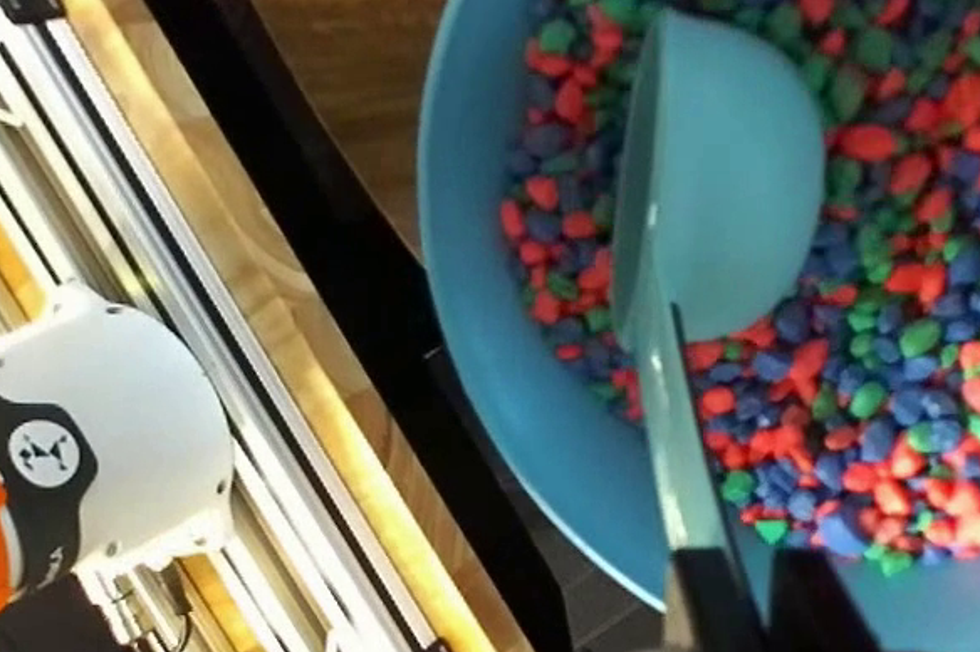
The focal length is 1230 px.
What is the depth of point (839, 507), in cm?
26.5
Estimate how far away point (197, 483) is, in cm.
76.1
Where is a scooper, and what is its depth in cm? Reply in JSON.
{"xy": [720, 156], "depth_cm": 21.6}
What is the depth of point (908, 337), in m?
0.25
